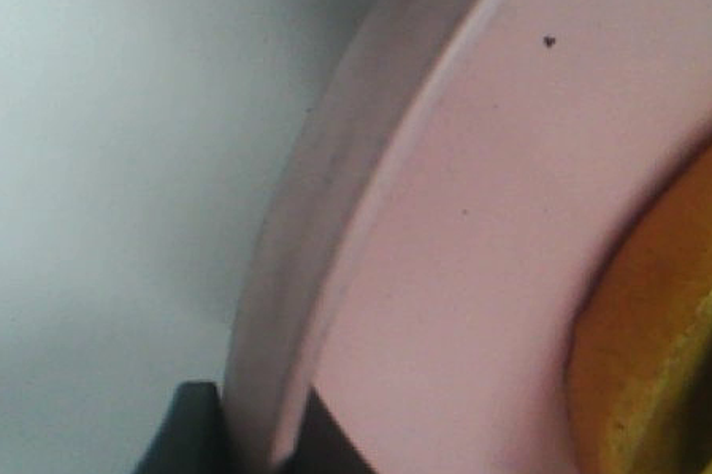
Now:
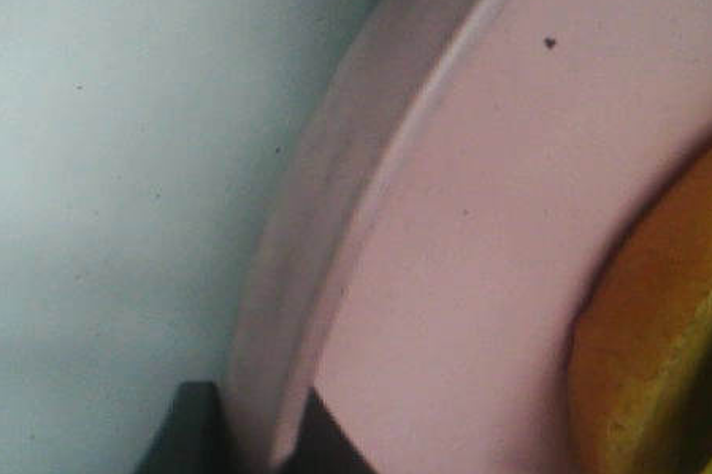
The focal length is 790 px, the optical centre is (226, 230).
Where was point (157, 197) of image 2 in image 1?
hidden
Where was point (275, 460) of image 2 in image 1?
on the gripper
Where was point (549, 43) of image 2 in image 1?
moved
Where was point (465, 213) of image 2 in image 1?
moved
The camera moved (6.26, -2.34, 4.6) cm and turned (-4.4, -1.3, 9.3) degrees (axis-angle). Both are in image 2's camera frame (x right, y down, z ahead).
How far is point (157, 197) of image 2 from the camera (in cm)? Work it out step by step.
In image 1: hidden, so can't triangulate
Depth by eye ~ 21.6 cm
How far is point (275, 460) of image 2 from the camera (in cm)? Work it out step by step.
In image 1: it moves with the camera, so can't triangulate
Depth by eye ~ 9.1 cm
